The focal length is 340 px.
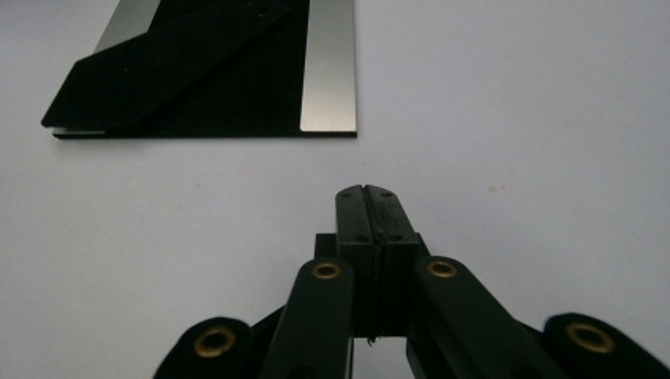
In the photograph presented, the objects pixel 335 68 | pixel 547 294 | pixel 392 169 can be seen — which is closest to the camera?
pixel 547 294

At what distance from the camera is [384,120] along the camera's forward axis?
0.182 meters

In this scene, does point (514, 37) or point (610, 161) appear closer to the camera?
point (610, 161)

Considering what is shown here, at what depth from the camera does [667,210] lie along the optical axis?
0.512 ft

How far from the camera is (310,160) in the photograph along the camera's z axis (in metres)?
0.171

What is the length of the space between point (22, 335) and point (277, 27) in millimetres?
199

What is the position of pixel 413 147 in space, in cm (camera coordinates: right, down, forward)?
(4.0, -2.1, 17.4)

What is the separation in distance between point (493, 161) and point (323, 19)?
140 millimetres

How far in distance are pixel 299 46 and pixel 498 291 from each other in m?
0.169

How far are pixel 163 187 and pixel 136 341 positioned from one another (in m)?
0.069

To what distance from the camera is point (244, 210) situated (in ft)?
0.518

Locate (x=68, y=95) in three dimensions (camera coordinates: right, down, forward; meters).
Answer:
(-0.144, -0.051, 0.185)

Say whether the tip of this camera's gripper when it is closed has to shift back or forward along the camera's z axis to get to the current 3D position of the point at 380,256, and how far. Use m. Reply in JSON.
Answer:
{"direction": "back", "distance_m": 0.037}

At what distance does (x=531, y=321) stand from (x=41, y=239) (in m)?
0.211

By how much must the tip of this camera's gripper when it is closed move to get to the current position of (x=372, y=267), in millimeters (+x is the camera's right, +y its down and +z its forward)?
(-1, 11, -38)

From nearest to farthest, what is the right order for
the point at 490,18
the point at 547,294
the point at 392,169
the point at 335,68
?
the point at 547,294 → the point at 392,169 → the point at 335,68 → the point at 490,18

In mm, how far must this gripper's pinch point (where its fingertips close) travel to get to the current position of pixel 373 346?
56

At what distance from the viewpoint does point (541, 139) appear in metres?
0.175

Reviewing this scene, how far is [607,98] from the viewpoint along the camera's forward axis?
0.618 feet

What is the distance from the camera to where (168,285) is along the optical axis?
14.2 centimetres

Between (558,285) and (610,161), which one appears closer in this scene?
(558,285)

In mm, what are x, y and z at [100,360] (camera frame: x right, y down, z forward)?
(-89, 65, 129)

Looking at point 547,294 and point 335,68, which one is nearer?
point 547,294

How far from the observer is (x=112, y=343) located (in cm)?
13.2

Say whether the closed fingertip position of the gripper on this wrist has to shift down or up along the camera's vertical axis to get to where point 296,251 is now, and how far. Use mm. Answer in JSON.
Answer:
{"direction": "down", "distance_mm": 20}

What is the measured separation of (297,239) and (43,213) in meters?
0.121

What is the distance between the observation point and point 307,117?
183 mm
